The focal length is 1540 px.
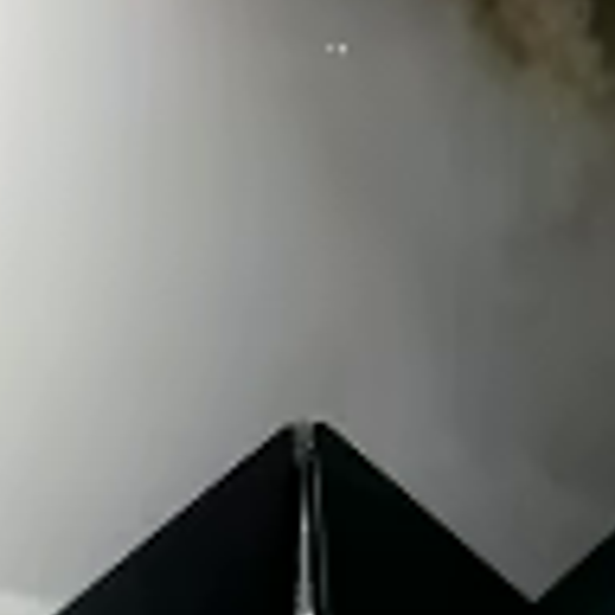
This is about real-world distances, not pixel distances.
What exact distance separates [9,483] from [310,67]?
0.123 meters

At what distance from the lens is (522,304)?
450 millimetres

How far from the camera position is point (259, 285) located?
381 mm

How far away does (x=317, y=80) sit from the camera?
378mm

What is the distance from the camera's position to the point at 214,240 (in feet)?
1.208

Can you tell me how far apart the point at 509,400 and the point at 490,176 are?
71 mm

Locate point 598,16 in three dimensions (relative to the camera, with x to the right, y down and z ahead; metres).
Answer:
(0.084, -0.084, 0.440)

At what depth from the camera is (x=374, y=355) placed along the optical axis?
41.3cm

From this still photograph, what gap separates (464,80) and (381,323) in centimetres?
6.9

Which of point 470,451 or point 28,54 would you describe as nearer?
point 28,54

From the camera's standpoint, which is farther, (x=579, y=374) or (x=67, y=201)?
(x=579, y=374)

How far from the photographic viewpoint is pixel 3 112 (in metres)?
0.325

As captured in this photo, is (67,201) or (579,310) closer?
(67,201)

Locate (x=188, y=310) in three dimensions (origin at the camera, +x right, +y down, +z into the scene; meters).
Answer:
(-0.028, 0.001, 0.368)

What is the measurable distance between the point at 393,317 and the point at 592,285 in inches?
3.33

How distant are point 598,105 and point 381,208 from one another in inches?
3.47

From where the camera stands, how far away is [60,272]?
34.3cm

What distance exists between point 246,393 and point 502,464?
108mm

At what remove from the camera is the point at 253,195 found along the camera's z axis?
1.223 ft

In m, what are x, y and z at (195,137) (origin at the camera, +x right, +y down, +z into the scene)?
(-0.026, -0.040, 0.358)

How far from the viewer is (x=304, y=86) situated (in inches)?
14.78
